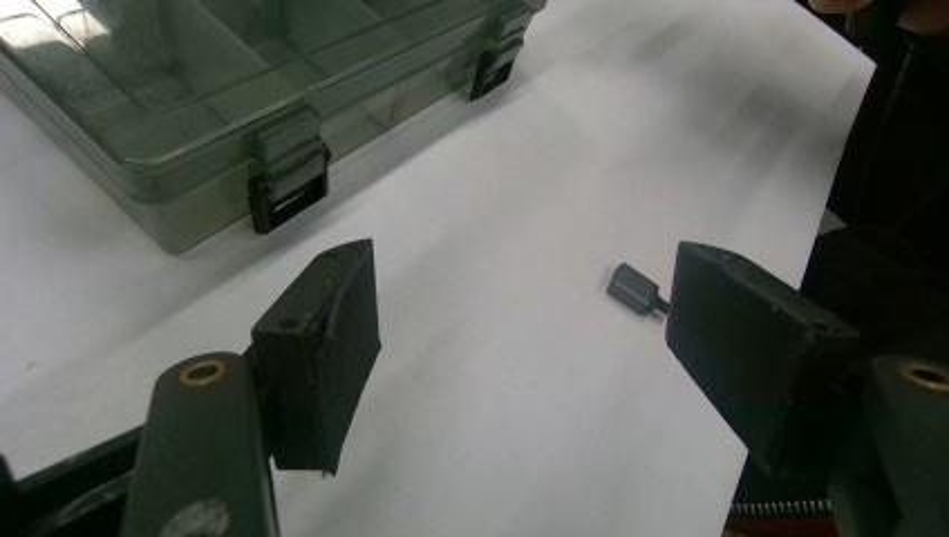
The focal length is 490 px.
I need the width of the latch located at (287, 184). Report lengths in centimeters.
2.6 cm.
